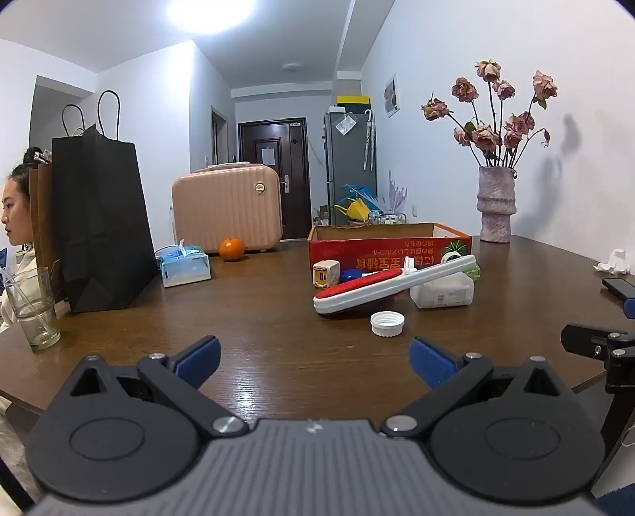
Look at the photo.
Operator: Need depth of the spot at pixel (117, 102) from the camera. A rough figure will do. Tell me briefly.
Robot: 2.4 meters.
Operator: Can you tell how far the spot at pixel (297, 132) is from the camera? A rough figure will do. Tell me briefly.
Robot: Maybe 4.6 meters.
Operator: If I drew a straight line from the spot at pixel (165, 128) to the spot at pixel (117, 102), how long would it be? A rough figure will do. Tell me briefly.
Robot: Somewhere around 0.8 meters.
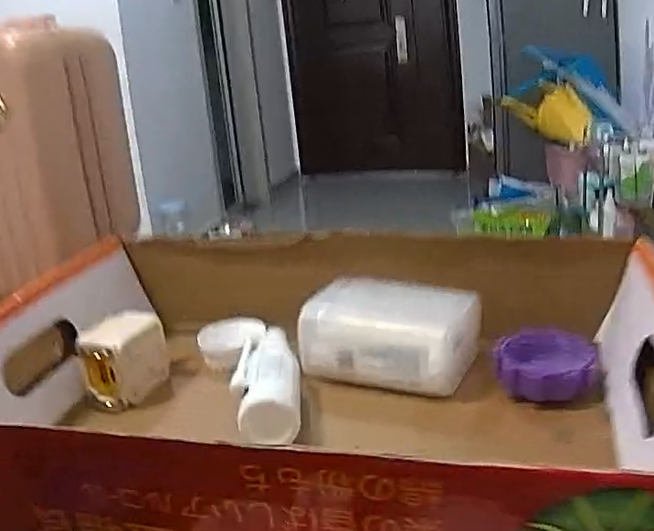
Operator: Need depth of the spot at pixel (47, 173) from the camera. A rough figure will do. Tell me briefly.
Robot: 0.5 meters.
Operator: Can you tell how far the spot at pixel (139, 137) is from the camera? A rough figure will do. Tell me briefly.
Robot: Maybe 2.7 meters.
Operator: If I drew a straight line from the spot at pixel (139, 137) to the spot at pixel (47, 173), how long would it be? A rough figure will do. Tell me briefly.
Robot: Somewhere around 2.3 meters.
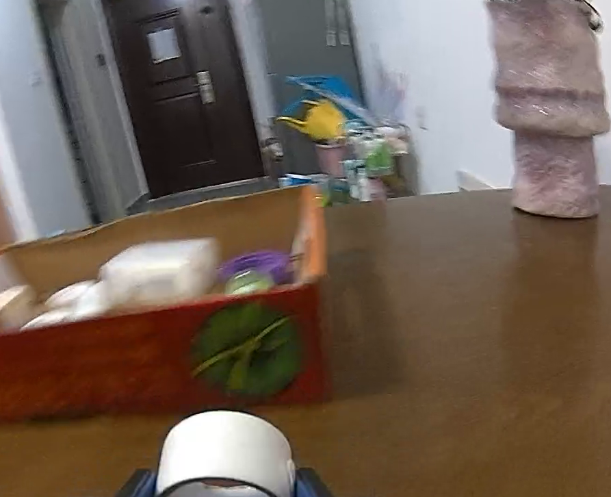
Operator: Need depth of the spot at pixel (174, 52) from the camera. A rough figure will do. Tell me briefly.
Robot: 4.3 meters.
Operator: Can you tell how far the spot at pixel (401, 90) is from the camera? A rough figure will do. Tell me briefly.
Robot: Maybe 2.0 meters.
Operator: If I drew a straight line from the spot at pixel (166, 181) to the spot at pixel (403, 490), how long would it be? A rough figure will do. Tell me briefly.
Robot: Somewhere around 4.7 meters.
